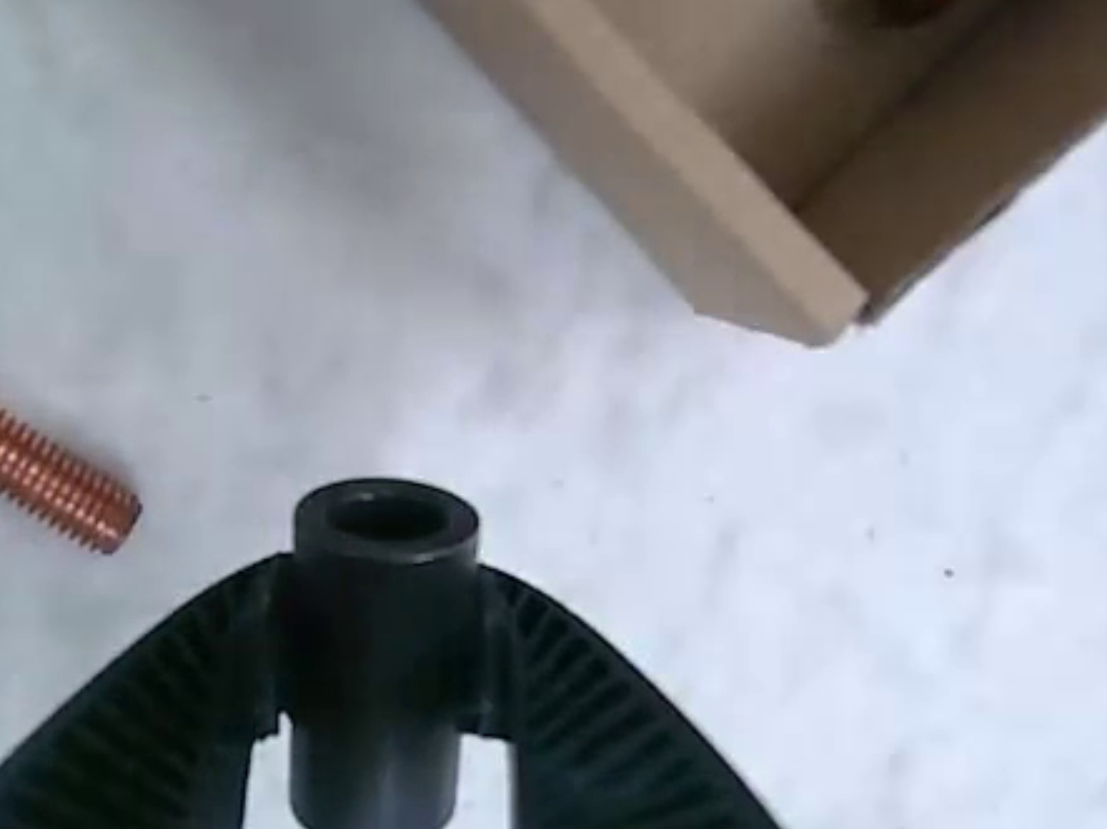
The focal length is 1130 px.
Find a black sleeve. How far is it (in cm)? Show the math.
Pixel: (386, 737)
Opposite edges: (279, 666), (482, 666)
Size in the image = 482 − 279 = 203 px
True size ≈ 2.1 cm
Distance = focal length × true size / size in the image = 1130 × 2.1 / 203 = 11.7 cm
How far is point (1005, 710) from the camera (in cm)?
16.5
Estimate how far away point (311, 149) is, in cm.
14.5
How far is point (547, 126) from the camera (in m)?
0.139
